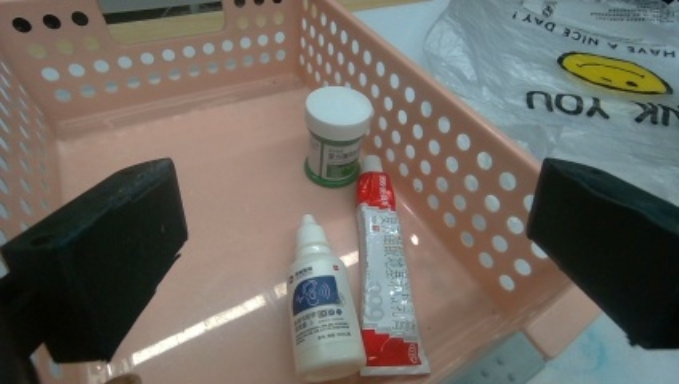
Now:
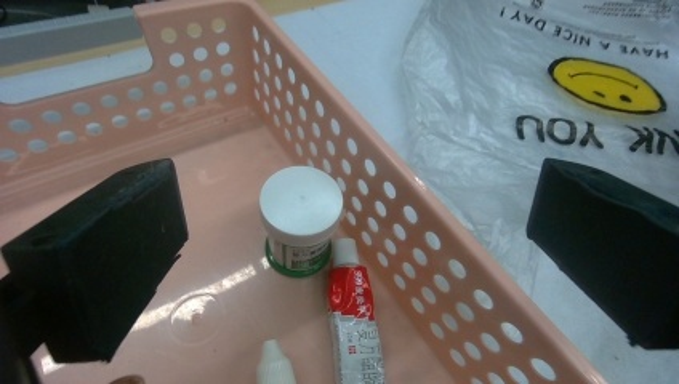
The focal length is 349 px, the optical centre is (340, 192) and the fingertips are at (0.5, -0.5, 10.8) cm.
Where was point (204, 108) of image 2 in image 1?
[258, 69]
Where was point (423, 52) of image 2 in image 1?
[443, 38]
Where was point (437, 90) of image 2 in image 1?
[455, 67]
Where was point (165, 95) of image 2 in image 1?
[230, 53]
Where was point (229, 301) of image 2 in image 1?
[274, 200]
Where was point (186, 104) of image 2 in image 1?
[245, 64]
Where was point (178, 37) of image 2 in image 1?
[246, 3]
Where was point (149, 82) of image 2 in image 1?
[220, 39]
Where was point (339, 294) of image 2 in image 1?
[366, 191]
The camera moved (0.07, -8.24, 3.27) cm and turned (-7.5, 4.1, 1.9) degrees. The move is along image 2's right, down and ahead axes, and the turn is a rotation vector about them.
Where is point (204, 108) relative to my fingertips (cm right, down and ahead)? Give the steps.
Same point in image 1: (258, 69)
Lens distortion: small
Corrected for the turn = (258, 69) rotated by (7.5, -4.1, -1.9) degrees = (220, 15)
Disparity in y = 15 - 108 = -93 px
Pixels from centre = 15 - 192 = -177 px
Depth = (focal length × move down - pixels from centre × move ahead) / disparity = (349 × (-8.24) - (-177) × 3.27) / (-93) = (-2875.76 - (-578.79)) / (-93) = -2296.97 / (-93) = 24.7 cm
Right of the camera = (x - centre x) × depth / focal length = (204 - 340) × 24.7 / 349 = -9.6 cm
Down from the camera = (y - centre y) × depth / focal length = (108 - 192) × 24.7 / 349 = -5.9 cm
From the fingertips = (right, down, depth) - fingertips = (-9.6, -5.9, 24.7) - (0.5, -0.5, 10.8) = (-10.1, -5.4, 13.9) cm
Between the fingers? no
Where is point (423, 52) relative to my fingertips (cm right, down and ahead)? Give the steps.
Same point in image 1: (443, 38)
Lens distortion: small
Corrected for the turn = (443, 38) rotated by (7.5, -4.1, -1.9) degrees = (416, -20)
Disparity in y = -20 - 52 = -72 px
Pixels from centre = -20 - 192 = -212 px
Depth = (focal length × move down - pixels from centre × move ahead) / disparity = (349 × (-8.24) - (-212) × 3.27) / (-72) = (-2875.76 - (-693.24)) / (-72) = -2182.52 / (-72) = 30.3 cm
Right of the camera = (x - centre x) × depth / focal length = (423 - 340) × 30.3 / 349 = 7.2 cm
Down from the camera = (y - centre y) × depth / focal length = (52 - 192) × 30.3 / 349 = -12.2 cm
From the fingertips = (right, down, depth) - fingertips = (7.2, -12.2, 30.3) - (0.5, -0.5, 10.8) = (6.7, -11.7, 19.5) cm
Between the fingers? no
